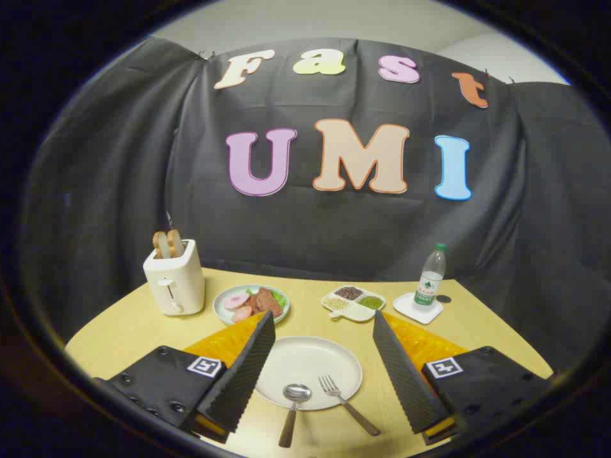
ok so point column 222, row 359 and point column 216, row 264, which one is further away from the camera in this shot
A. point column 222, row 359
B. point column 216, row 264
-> B
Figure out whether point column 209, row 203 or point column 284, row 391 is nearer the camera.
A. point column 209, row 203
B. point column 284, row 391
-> B
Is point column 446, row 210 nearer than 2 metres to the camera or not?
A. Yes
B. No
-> A
